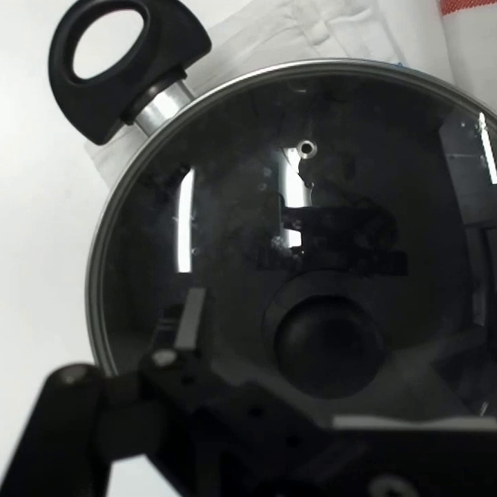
Any idea how wide the knob is? I need it in millimeters. A rough figure will do.
41 millimetres
what is distance of the knob to the camera
I need it in millimeters. A rough figure will do.
208 millimetres
